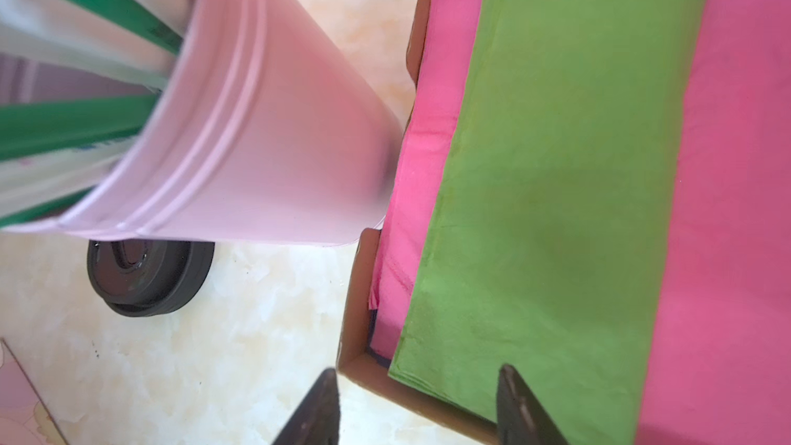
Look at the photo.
Is the black lid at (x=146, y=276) farther from the camera or closer to it than the green napkin at (x=545, y=252)? farther
If I jog the gripper right, will it be heading away from the black lid? Write 1 for yes and 0 for no. 1
right or left: gripper position relative to the green napkin at (x=545, y=252) in the photo? left
